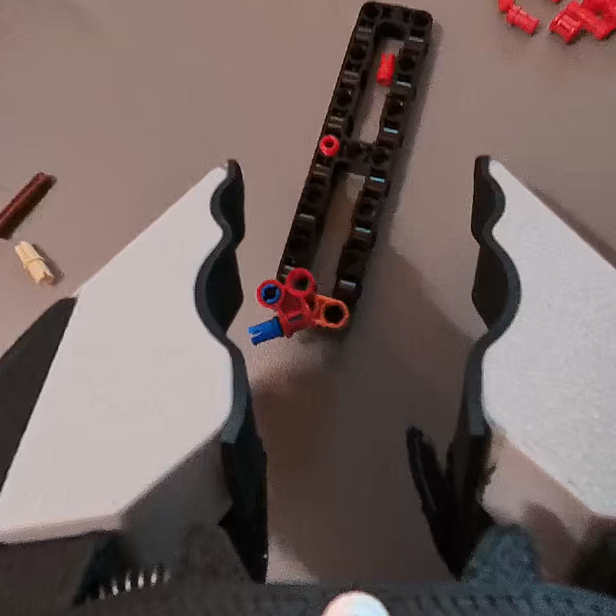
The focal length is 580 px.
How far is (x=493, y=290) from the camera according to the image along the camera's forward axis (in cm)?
10.0

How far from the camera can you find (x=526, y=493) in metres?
0.068

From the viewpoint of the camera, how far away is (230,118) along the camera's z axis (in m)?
0.185

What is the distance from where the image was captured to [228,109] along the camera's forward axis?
0.185 meters

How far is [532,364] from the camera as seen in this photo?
7.9 centimetres

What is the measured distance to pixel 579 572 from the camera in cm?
6.7

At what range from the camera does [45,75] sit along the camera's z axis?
0.197 metres

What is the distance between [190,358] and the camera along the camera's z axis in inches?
3.31

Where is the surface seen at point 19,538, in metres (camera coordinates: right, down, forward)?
(-0.029, 0.022, 0.067)

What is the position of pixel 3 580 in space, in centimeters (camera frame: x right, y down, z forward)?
(-2.9, 2.5, 6.4)

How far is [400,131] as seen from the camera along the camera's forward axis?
0.546ft
